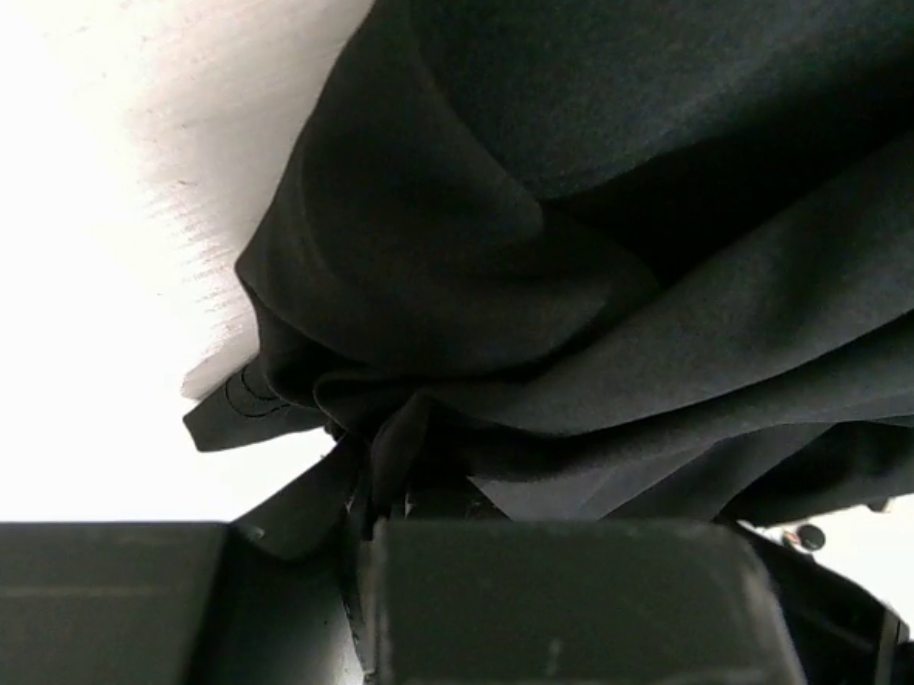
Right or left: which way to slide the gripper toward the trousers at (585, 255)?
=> right
